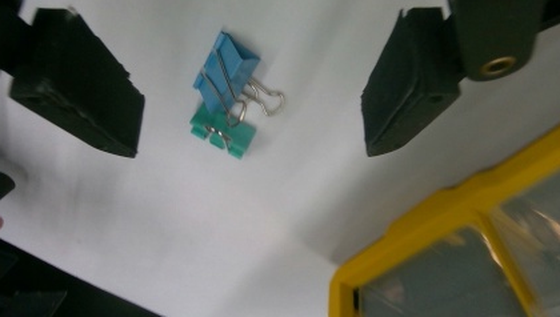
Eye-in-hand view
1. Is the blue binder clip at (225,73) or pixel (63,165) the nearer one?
blue binder clip at (225,73)
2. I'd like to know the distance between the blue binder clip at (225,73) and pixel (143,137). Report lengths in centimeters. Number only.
10.3
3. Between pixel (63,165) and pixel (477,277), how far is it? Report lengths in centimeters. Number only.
33.0
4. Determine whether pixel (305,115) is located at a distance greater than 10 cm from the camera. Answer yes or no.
yes
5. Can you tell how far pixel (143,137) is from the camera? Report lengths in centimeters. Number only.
22.8
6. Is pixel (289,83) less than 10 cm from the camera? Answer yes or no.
no
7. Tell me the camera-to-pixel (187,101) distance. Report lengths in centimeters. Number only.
20.3
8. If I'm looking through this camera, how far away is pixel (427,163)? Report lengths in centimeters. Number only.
19.6
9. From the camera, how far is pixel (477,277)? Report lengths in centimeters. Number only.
16.1
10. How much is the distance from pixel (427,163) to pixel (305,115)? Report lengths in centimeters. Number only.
8.9
